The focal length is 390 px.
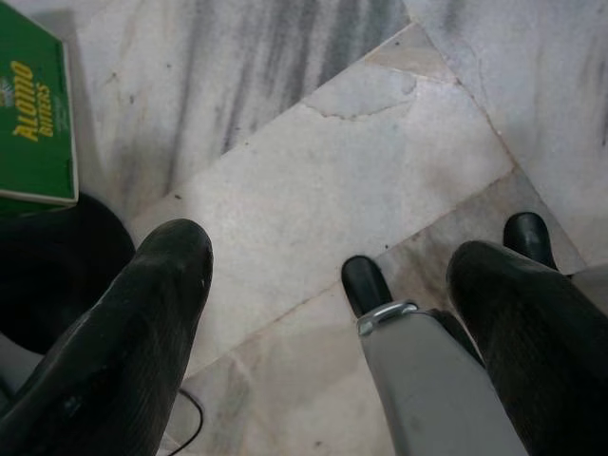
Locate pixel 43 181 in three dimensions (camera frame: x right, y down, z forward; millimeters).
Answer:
(-393, -69, 567)

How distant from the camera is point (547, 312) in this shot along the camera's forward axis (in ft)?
0.219

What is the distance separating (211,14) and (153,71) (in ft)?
0.447

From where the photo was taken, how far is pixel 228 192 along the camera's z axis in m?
0.656

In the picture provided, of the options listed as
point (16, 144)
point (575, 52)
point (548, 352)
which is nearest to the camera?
point (548, 352)

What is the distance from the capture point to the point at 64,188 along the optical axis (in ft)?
2.007

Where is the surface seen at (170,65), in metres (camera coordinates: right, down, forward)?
(-0.233, -0.276, 0.648)

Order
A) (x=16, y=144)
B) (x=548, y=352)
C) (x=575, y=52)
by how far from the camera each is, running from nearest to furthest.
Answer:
(x=548, y=352) < (x=16, y=144) < (x=575, y=52)

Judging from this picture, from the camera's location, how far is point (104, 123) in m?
0.659

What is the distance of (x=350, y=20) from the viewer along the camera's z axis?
0.625m

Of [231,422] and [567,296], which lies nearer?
[567,296]

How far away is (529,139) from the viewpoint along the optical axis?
624 mm

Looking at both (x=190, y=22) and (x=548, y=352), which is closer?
(x=548, y=352)

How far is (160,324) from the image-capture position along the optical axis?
67 mm

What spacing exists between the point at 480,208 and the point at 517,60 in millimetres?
244

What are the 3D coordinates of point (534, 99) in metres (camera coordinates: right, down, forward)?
(0.365, -0.209, 0.619)

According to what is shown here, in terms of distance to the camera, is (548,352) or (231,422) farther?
(231,422)

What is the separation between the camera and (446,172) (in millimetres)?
633

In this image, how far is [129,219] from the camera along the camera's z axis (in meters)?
0.669

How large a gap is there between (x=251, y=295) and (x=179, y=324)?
0.601 m

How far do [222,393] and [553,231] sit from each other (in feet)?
2.066

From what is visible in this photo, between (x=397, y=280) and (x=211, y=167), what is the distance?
369 millimetres

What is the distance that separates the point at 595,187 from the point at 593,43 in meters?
0.228
